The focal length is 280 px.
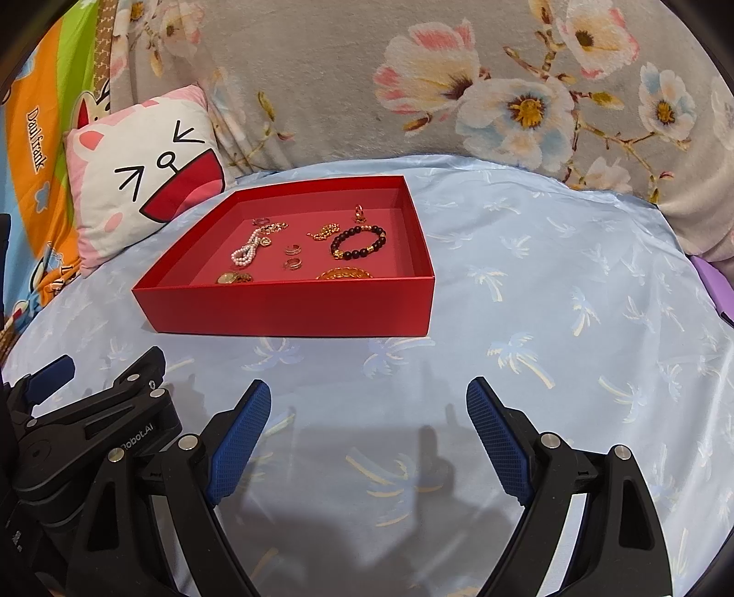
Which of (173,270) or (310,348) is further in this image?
(173,270)

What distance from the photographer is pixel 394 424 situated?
0.486 feet

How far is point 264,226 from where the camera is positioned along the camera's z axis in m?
0.35

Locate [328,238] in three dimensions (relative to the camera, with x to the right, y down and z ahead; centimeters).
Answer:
(-4.7, -8.2, 31.9)

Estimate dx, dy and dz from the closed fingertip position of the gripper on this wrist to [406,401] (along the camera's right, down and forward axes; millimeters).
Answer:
(21, 17, 30)

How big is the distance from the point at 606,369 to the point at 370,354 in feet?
0.60

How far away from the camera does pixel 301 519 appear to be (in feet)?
0.35

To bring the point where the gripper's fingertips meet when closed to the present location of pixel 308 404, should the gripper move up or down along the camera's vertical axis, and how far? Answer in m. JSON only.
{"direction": "down", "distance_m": 0.020}

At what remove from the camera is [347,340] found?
0.20 m

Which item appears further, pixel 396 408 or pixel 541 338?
pixel 541 338

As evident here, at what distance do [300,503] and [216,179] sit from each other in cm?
55.6

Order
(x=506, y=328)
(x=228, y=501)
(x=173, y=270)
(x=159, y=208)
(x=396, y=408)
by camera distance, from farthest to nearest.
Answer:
(x=159, y=208) → (x=173, y=270) → (x=506, y=328) → (x=396, y=408) → (x=228, y=501)

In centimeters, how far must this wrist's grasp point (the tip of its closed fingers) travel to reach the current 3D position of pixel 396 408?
3.7

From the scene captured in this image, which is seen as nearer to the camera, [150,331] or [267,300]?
[267,300]

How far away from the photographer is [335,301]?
17.7 centimetres

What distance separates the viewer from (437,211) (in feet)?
1.16

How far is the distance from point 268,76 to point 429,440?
600mm

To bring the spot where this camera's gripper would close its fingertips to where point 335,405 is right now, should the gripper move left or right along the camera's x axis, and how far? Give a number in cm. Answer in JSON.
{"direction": "left", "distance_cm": 2.1}

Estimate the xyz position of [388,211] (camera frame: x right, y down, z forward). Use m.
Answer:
(0.026, -0.131, 0.367)

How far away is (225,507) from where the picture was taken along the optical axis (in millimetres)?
108

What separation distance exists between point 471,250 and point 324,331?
0.18 meters

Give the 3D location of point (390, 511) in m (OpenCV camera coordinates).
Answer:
(0.010, 0.096, 0.110)

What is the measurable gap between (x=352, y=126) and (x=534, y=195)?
1.115 ft

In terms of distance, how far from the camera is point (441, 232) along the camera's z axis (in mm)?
315

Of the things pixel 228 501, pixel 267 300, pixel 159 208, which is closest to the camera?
pixel 228 501

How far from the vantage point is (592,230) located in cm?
29.0

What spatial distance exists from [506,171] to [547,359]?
1.205 ft
